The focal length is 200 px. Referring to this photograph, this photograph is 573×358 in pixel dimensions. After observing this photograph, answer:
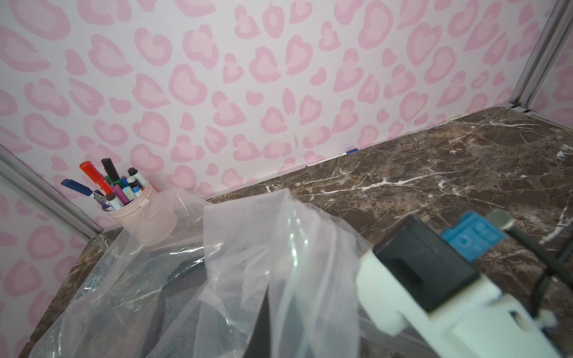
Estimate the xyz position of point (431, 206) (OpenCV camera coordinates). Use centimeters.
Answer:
(27.4, 4.8, 36.1)

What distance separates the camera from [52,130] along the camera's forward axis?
406 millimetres

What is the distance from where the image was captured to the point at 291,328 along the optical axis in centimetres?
6.7

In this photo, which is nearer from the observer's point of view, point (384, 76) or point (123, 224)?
point (123, 224)

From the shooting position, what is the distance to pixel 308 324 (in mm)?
73

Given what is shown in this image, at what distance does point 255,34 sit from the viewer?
1.223ft

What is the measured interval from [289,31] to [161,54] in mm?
240

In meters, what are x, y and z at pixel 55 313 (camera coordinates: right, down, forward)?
(-0.435, 0.245, 0.385)

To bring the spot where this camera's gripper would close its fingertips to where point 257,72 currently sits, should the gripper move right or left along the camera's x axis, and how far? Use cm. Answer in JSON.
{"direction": "left", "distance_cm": 4.7}

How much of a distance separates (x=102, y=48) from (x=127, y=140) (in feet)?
0.545

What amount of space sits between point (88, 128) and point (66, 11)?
0.623 ft

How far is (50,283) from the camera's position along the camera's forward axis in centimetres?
44.8

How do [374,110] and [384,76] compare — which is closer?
[384,76]

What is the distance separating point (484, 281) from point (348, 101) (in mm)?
460

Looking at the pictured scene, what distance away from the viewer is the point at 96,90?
0.381 metres

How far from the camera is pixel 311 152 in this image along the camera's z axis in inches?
21.19

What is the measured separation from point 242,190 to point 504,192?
517 mm

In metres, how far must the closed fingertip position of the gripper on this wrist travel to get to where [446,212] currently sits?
0.382

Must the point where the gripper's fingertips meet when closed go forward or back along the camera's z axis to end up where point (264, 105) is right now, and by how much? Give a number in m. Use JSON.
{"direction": "forward", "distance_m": 0.353}

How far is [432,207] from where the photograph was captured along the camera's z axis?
0.359 meters

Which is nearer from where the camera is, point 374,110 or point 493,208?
point 493,208

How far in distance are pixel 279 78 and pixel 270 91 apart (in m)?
0.031

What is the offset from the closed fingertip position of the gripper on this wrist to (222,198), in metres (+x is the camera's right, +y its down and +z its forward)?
(-0.149, -0.002, 0.423)

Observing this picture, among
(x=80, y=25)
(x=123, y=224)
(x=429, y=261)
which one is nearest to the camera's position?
(x=429, y=261)

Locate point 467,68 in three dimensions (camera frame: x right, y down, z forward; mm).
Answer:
(444, -244, 472)

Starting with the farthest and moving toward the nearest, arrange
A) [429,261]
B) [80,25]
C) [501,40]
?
[501,40], [80,25], [429,261]

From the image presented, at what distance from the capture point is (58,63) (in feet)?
1.141
